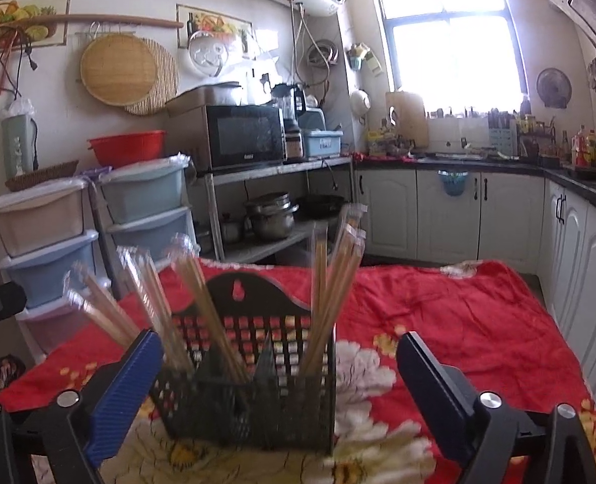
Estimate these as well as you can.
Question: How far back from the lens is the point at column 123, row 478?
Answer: 193 millimetres.

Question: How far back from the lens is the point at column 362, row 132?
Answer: 2320 millimetres.

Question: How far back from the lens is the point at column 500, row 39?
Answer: 1611 millimetres.

